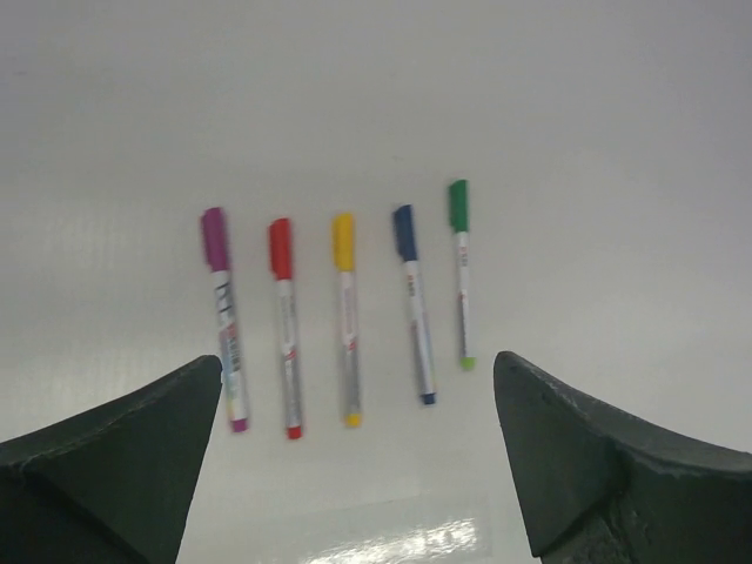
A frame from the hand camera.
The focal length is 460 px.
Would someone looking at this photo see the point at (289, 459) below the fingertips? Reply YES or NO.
YES.

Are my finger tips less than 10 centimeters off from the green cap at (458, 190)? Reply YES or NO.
NO

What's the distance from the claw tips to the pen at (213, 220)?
7.4 inches.

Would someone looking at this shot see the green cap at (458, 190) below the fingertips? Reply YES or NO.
NO.

